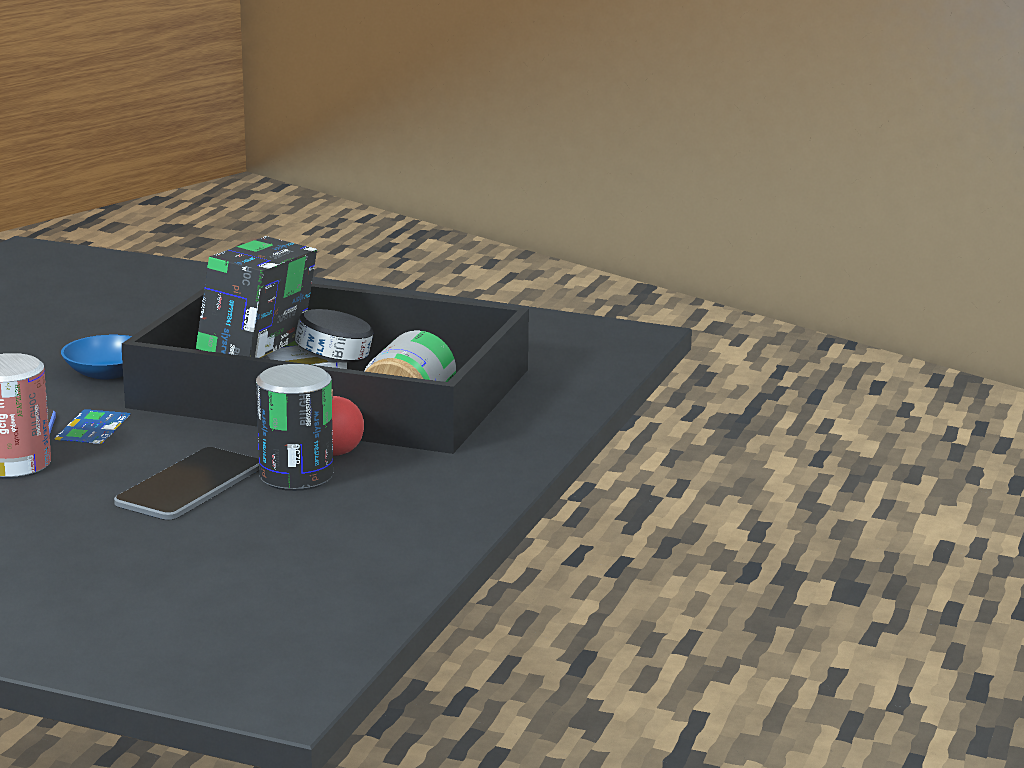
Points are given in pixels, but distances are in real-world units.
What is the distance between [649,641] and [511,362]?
1.056m

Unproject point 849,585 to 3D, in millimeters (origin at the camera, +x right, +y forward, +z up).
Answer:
(569, 3370, -340)

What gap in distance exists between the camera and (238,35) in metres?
5.628

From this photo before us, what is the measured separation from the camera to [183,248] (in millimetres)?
5082

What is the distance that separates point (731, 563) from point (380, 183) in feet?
7.438

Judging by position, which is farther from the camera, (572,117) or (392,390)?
(572,117)

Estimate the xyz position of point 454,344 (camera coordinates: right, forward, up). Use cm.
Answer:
(-6.7, 231.6, 4.6)

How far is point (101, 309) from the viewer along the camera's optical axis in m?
2.488

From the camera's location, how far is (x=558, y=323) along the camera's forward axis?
8.074 feet

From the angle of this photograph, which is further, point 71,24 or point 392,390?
point 71,24

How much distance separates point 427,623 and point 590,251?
10.758 feet

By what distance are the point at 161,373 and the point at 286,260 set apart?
0.184 metres

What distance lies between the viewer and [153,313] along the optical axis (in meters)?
2.476

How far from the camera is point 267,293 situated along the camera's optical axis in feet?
7.079

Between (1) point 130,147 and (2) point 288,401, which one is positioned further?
(1) point 130,147

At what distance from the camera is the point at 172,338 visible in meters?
2.251

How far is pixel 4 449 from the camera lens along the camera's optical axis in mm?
1988
